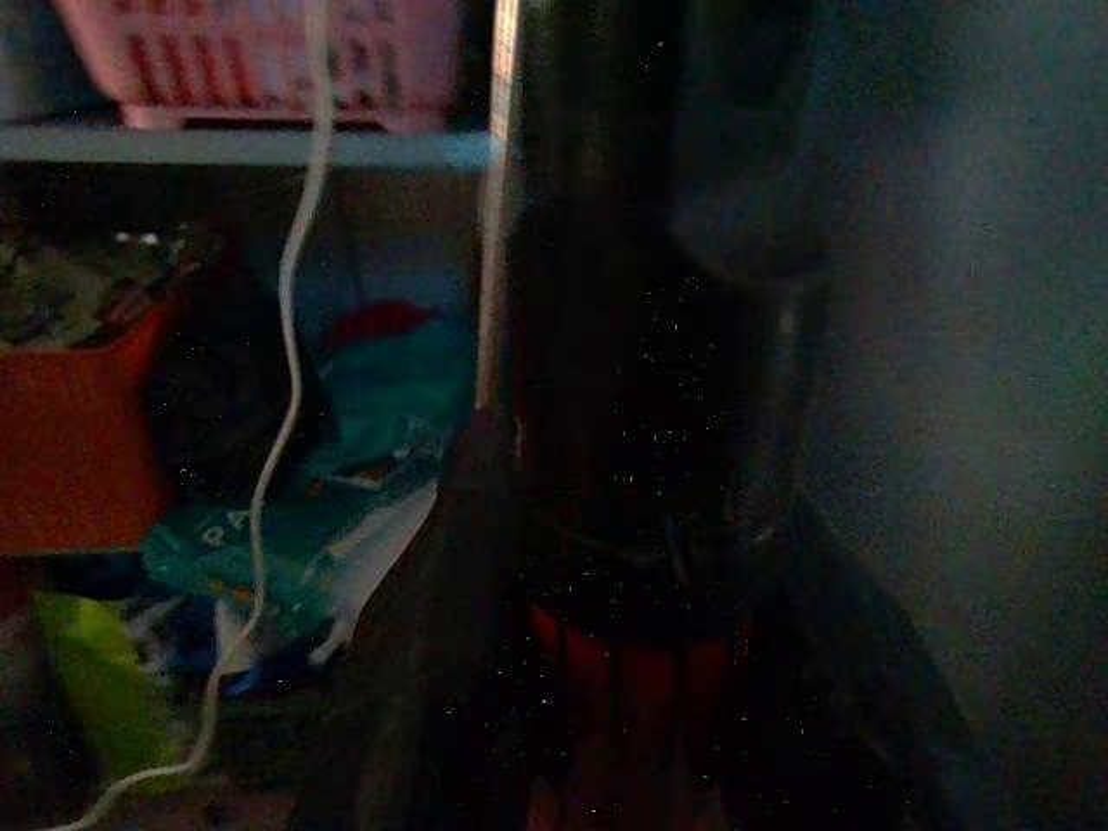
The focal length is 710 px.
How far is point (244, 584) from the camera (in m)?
0.617
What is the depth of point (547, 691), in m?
0.064
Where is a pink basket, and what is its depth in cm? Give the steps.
Position in the image: (179, 61)
Edges: (89, 65), (457, 65)
Size in the image = 457 - 89 = 368 px
Real size: about 24.0 cm
Depth = focal length * real size / size in the image = 710 * 24.0 / 368 = 46.3 cm
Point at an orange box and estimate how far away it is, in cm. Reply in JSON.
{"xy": [82, 483], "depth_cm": 59.7}
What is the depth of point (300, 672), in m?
0.741
